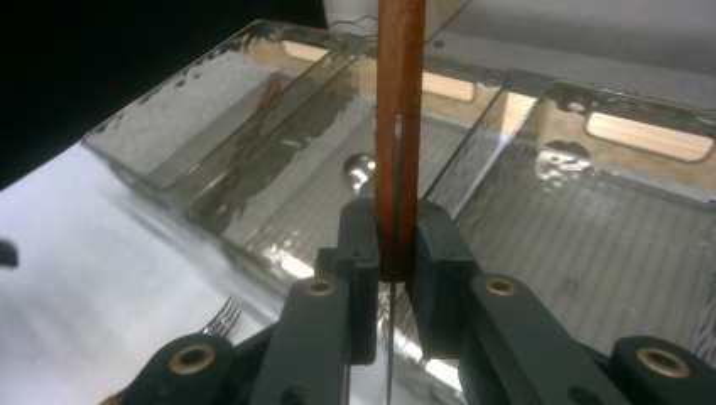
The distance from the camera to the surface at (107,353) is 0.294 m.
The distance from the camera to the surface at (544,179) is 0.332 m.
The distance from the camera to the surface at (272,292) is 0.300 m.
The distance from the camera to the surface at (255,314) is 0.295 m.
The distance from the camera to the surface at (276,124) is 0.361 m.
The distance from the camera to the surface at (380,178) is 0.088 m.
